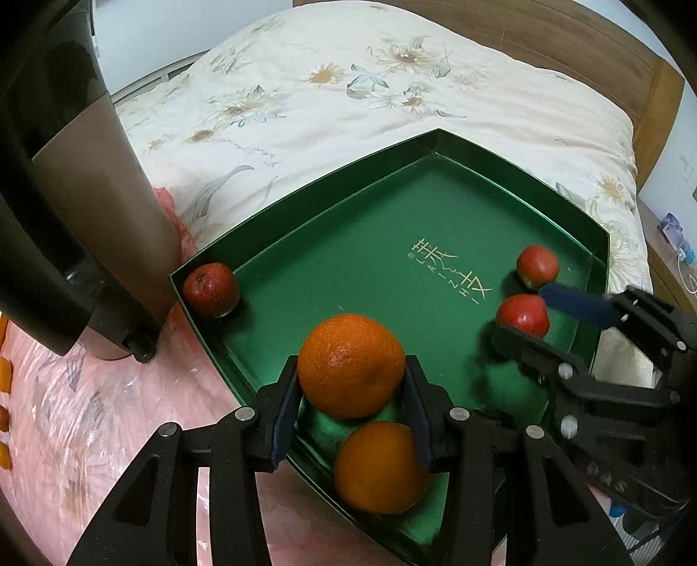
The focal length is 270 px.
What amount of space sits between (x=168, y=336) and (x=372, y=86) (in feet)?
1.599

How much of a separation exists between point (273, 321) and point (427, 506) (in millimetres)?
134

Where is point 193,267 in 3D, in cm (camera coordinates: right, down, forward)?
(-9.8, -1.7, 14.7)

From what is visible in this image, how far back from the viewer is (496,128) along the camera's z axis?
0.306 meters

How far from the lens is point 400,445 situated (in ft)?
0.279

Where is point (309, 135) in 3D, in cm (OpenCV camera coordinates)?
(-4.7, -18.4, 27.0)

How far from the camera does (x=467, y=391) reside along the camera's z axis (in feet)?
0.424

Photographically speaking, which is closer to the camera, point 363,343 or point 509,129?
point 363,343

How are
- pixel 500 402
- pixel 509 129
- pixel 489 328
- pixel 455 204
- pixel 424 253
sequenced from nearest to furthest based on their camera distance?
pixel 500 402
pixel 489 328
pixel 424 253
pixel 455 204
pixel 509 129

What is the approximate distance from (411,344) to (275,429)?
9.4 cm

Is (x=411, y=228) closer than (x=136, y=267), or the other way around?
(x=136, y=267)

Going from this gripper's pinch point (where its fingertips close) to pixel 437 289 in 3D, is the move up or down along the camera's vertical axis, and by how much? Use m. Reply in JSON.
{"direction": "up", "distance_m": 0.038}

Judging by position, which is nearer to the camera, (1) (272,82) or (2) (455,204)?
(2) (455,204)

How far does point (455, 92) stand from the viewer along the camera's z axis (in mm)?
366

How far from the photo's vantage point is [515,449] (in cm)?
6.1

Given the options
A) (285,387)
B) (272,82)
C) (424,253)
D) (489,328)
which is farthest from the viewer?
(272,82)

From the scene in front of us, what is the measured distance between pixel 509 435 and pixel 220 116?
0.506m

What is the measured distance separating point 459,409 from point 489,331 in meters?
0.089

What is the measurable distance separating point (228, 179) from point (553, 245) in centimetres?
31.9

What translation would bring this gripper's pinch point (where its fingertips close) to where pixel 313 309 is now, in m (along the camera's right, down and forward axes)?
(-0.021, -0.025, 0.028)

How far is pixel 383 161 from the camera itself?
220mm

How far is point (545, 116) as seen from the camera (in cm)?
30.7

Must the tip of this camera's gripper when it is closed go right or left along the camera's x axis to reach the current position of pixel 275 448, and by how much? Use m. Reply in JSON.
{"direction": "left", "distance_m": 0.022}

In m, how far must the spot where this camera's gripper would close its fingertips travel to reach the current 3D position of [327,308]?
0.041

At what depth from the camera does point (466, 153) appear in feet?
0.797

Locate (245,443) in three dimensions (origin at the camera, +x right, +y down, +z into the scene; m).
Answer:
(-0.031, 0.044, 0.066)

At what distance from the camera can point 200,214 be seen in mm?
211
